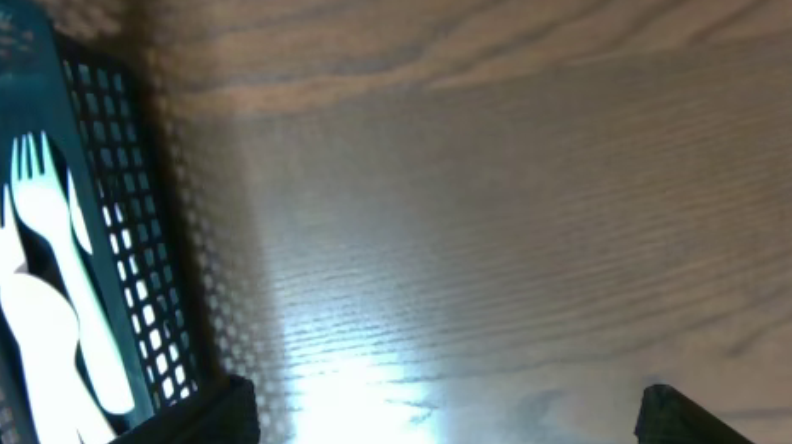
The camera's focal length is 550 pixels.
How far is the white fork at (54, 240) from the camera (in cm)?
29.6
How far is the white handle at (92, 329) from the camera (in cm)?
30.3
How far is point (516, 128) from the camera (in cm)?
29.8
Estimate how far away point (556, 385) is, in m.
0.321
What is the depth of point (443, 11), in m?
0.288
